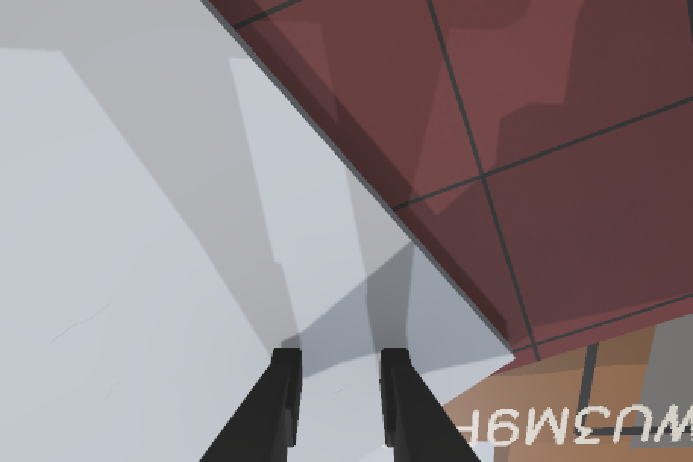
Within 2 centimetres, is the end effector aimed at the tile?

no

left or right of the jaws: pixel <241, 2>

left

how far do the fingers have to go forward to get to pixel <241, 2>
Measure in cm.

0.7 centimetres

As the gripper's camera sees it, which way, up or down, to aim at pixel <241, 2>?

up

